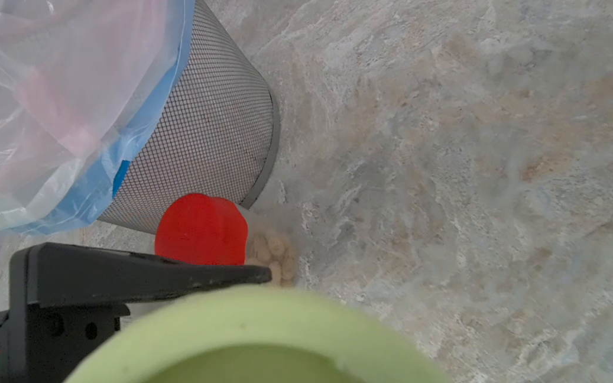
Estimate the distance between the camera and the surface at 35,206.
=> 23.4 cm
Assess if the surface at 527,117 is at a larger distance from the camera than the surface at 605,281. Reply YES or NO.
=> YES
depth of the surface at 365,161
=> 38.6 cm
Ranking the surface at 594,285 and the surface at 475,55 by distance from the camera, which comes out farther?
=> the surface at 475,55
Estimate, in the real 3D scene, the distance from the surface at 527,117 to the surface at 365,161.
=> 13.2 cm
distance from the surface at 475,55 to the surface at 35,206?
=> 36.7 cm
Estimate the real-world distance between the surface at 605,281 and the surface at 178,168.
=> 31.8 cm
